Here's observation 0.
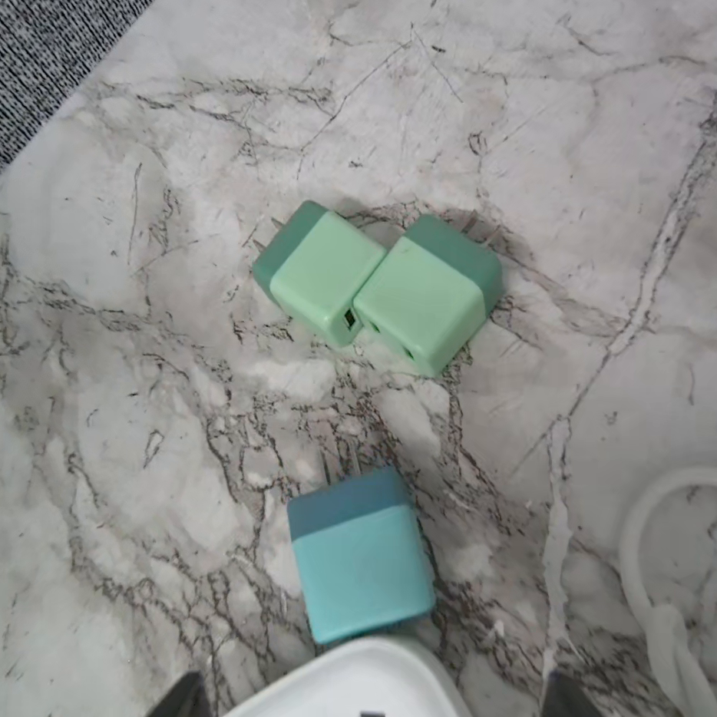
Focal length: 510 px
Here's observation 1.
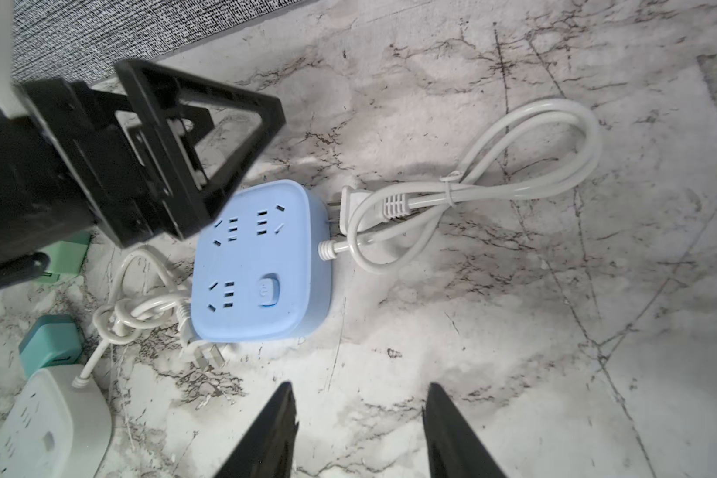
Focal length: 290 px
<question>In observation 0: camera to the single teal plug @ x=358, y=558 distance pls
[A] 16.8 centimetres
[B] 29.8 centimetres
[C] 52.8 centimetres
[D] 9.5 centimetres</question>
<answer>[A]</answer>
